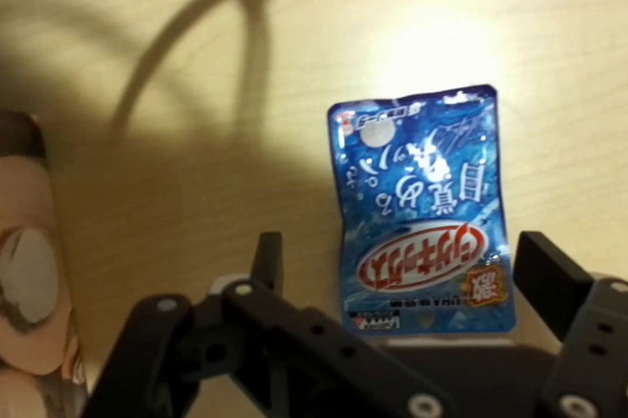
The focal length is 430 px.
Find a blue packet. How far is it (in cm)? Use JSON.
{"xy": [424, 255], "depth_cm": 21.4}
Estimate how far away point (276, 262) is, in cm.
13.5
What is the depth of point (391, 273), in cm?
21.7
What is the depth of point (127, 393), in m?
0.08
